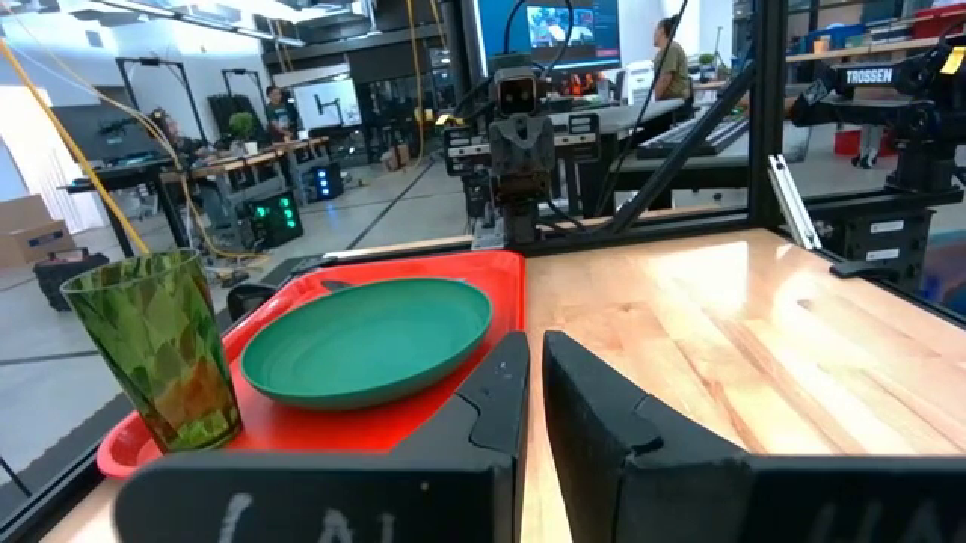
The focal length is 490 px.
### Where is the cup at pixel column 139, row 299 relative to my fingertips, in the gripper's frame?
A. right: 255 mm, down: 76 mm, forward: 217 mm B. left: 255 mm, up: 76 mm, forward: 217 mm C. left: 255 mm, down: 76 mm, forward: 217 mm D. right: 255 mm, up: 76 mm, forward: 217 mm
C

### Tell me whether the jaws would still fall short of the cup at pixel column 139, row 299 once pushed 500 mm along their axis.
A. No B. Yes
A

